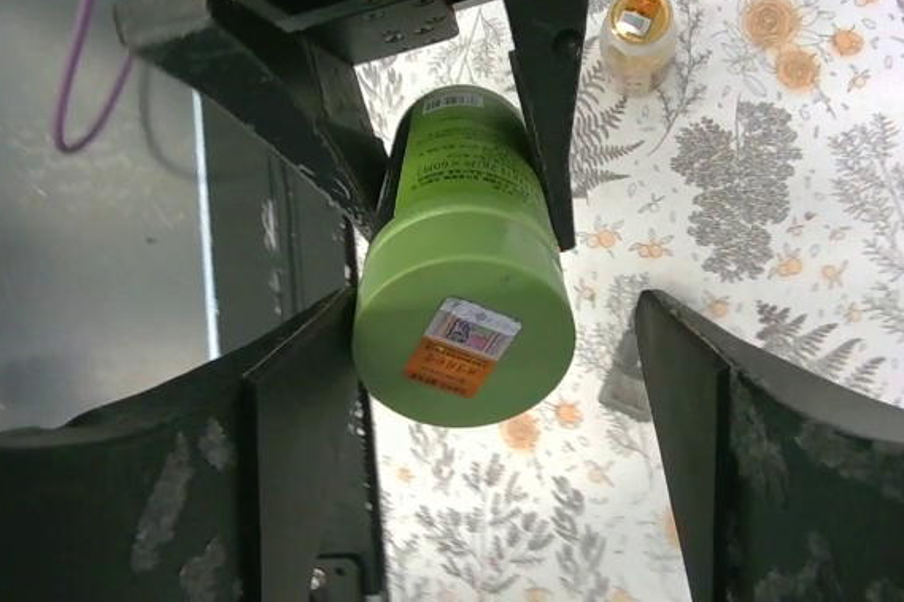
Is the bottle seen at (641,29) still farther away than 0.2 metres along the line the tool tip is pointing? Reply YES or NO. YES
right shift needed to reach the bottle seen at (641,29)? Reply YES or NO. YES
